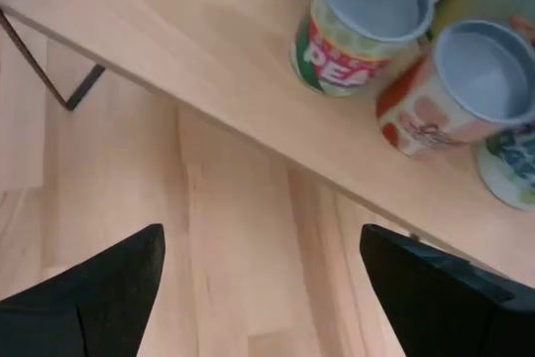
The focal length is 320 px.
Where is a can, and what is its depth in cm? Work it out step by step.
Position in the image: (472, 90)
Opposite edges: (440, 35), (477, 140)
Size in the image = sqrt((477 - 440)**2 + (140 - 35)**2) = 111 px
Real size ~ 6.0 cm
Distance = focal length * real size / size in the image = 320 * 6.0 / 111 = 17.3 cm
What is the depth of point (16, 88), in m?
0.335
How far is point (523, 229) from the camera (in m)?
0.210
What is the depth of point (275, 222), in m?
0.335
